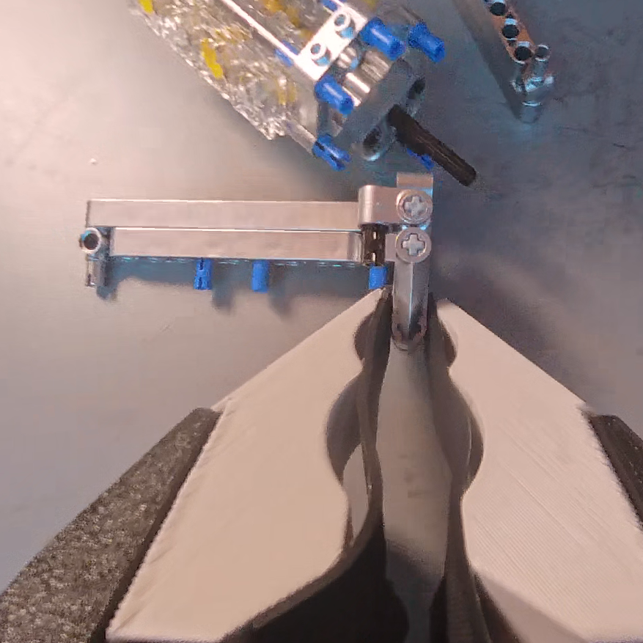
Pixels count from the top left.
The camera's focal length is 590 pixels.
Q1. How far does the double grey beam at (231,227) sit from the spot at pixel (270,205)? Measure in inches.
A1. I'd say 0.5 inches.

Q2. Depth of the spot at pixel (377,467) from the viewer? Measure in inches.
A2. Maybe 5.8 inches.

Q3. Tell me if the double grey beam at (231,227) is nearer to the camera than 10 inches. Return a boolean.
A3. True

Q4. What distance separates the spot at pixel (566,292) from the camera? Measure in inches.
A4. It's 6.0 inches away.

